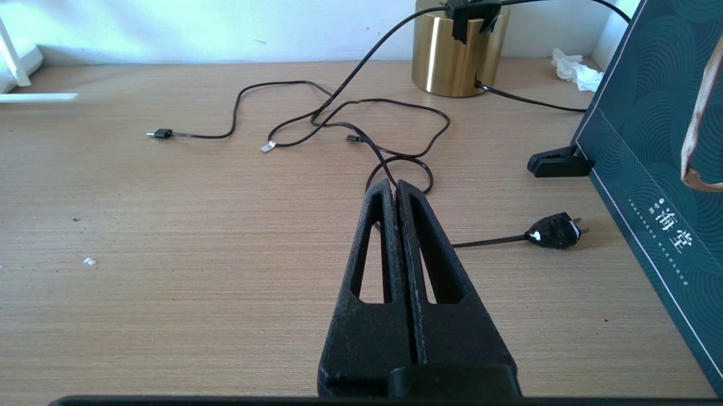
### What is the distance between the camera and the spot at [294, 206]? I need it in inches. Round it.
The depth is 14in.

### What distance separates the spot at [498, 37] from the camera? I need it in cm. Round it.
Depth: 44cm.

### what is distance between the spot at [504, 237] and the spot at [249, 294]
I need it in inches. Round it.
~9in

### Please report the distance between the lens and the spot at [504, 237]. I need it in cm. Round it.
I'd say 34cm.

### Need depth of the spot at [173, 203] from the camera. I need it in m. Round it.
Depth: 0.37m.

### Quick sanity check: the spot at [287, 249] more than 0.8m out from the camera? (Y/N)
N

